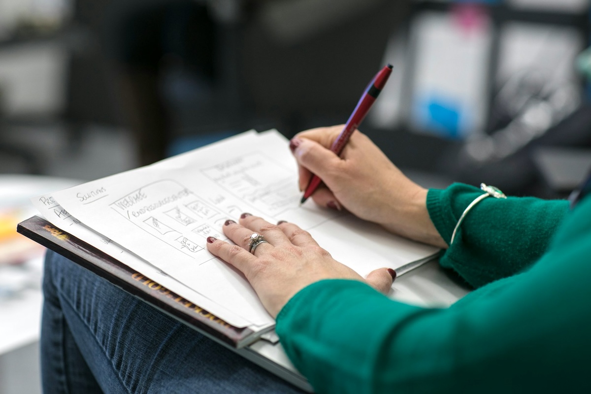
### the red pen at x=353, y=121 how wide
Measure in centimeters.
1.0 cm

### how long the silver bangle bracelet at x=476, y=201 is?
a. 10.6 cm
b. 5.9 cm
b. 5.9 cm

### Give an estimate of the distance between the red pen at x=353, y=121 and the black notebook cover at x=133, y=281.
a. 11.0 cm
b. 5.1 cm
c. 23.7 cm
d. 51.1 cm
c. 23.7 cm

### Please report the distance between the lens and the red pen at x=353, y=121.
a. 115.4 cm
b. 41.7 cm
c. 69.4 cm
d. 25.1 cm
c. 69.4 cm

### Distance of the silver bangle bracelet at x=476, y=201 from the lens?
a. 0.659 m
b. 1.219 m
a. 0.659 m

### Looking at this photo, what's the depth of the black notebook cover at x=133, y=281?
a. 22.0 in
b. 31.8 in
a. 22.0 in

